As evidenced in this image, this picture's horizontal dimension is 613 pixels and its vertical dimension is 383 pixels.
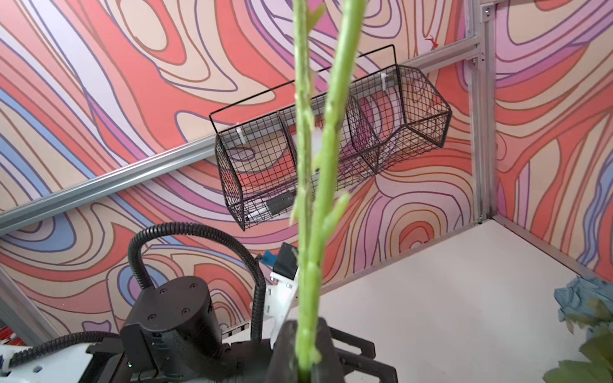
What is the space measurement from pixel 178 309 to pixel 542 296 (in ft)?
1.898

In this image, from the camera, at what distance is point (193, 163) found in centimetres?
53.8

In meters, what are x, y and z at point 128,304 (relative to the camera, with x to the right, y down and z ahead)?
(-0.383, 0.226, 0.621)

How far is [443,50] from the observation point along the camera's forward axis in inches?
21.05

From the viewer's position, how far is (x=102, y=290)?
596mm

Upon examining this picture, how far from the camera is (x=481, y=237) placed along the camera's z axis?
64.1 centimetres

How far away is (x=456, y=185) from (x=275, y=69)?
50.7cm

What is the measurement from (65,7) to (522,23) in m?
0.746

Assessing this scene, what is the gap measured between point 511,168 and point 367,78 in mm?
383

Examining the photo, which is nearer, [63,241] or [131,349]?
[131,349]

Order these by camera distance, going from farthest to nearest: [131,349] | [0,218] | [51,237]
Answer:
[51,237], [0,218], [131,349]

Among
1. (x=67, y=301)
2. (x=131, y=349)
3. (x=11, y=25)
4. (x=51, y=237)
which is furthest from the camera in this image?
(x=67, y=301)

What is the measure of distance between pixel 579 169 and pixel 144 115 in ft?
2.492

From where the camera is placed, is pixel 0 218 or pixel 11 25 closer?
pixel 11 25

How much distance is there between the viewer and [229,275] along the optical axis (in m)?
0.652

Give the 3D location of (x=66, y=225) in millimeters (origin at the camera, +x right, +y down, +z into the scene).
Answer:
(-449, 58, 530)

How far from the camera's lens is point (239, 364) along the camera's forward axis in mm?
272

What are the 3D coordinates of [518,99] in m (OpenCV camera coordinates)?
(0.416, -0.170, 0.545)

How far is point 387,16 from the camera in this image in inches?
20.04

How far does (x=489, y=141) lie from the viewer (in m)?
0.635

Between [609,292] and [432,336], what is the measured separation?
241 mm

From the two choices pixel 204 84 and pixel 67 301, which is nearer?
pixel 204 84

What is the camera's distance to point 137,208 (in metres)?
0.547
